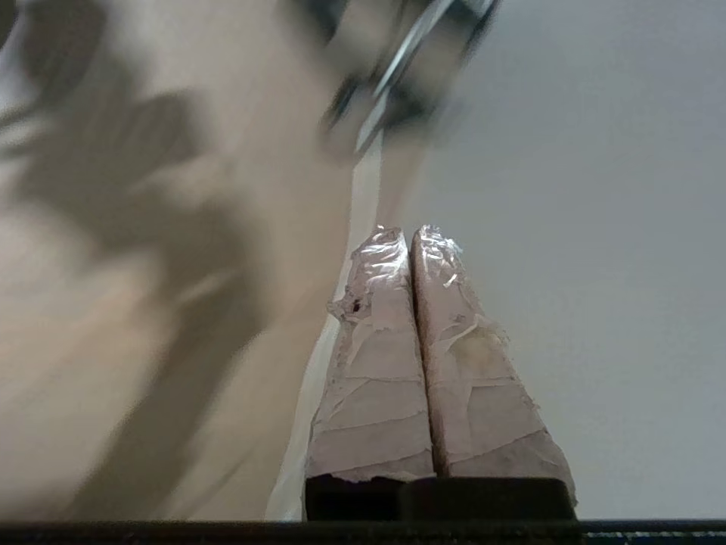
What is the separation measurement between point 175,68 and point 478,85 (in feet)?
1.206

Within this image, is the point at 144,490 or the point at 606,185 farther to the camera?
the point at 144,490

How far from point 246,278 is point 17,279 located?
23.1cm

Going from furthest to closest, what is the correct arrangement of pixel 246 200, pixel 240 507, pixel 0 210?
pixel 240 507 → pixel 246 200 → pixel 0 210

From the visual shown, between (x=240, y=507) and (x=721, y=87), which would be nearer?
(x=721, y=87)

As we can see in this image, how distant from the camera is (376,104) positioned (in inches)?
23.15

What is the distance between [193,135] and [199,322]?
224 millimetres

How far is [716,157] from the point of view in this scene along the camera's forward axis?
0.417 m

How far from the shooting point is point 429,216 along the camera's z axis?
67.0cm

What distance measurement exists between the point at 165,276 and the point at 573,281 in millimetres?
437

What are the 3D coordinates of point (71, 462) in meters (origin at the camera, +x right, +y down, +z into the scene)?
(-0.348, 0.227, 0.576)

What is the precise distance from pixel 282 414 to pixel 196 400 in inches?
6.10

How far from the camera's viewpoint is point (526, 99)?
56.7cm

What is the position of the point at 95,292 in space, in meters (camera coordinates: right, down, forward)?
(-0.274, 0.021, 0.497)

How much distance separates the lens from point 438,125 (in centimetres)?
65.7

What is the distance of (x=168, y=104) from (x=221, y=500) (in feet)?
2.003

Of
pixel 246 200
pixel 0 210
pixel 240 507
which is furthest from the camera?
pixel 240 507

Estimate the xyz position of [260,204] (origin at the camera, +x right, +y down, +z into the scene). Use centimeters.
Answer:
(-11.8, -7.8, 56.1)

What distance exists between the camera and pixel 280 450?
2.601 feet

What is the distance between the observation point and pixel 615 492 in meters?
0.462

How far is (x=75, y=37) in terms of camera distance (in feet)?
1.281

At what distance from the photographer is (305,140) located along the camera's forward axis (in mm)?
557
